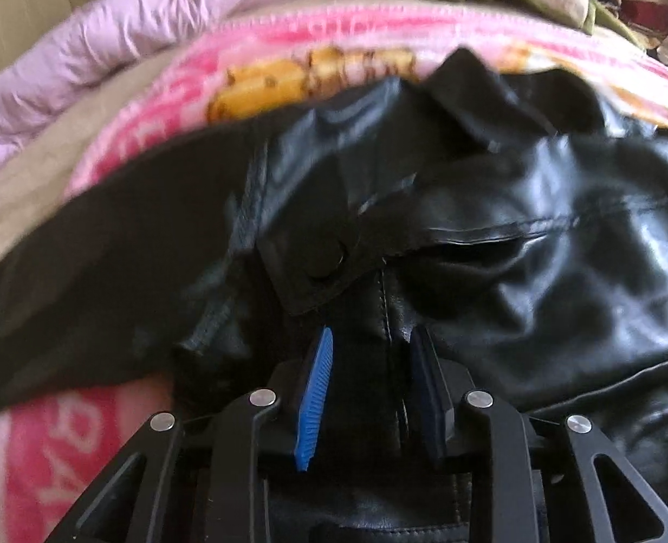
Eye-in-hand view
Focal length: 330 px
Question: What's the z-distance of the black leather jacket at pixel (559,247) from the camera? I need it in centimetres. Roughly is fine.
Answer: Close to 13 centimetres.

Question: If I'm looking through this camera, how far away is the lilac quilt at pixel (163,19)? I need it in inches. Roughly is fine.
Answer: Its depth is about 16 inches.

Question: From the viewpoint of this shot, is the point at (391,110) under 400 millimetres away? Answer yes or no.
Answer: yes

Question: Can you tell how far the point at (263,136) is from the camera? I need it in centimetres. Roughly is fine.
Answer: Close to 17 centimetres.

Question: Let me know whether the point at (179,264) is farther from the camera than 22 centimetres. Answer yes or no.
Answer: no

